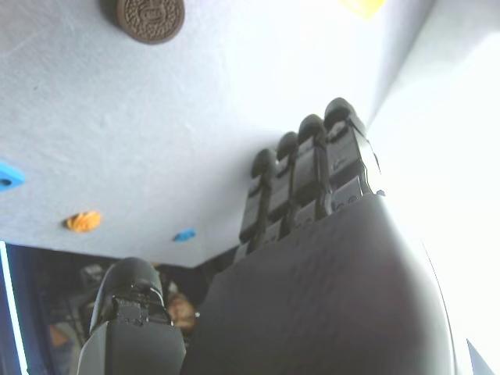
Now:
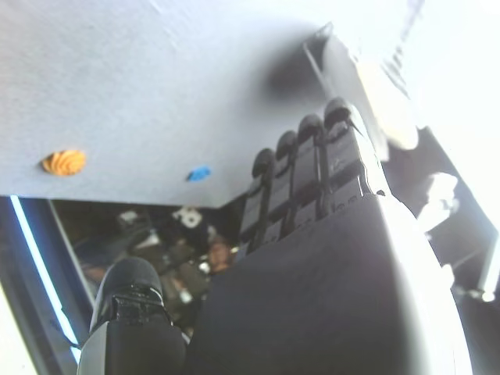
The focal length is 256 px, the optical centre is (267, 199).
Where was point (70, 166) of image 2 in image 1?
[89, 225]
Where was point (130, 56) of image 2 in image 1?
[163, 154]
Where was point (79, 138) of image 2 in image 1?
[103, 204]
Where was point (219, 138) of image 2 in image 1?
[209, 207]
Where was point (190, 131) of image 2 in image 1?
[188, 202]
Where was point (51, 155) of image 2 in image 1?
[76, 215]
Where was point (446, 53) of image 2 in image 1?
[388, 161]
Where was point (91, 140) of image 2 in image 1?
[111, 205]
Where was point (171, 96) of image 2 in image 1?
[182, 178]
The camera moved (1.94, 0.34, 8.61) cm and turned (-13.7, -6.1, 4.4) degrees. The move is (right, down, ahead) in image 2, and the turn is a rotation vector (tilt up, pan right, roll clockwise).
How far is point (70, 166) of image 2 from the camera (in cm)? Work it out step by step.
In image 1: (89, 225)
Lens distortion: small
With the camera's turn undone = (89, 225) rotated by (13.7, 6.1, -4.4) degrees = (127, 176)
Shift in x = 127 - 70 = 57 px
Pixels from centre = 127 - 267 = -140 px
Depth = (focal length * move right - pixels from centre * move ahead) / shift = (256 * 1.94 - (-140) * 8.61) / 57 = (496.64 - (-1205.4)) / 57 = 1702.04 / 57 = 29.9 cm
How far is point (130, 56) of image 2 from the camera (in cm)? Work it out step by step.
In image 1: (163, 154)
Lens distortion: small
With the camera's turn undone = (163, 154) rotated by (13.7, 6.1, -4.4) degrees = (182, 98)
Shift in x = 182 - 130 = 52 px
Pixels from centre = 182 - 267 = -85 px
Depth = (focal length * move right - pixels from centre * move ahead) / shift = (256 * 1.94 - (-85) * 8.61) / 52 = (496.64 - (-731.85)) / 52 = 1228.49 / 52 = 23.6 cm
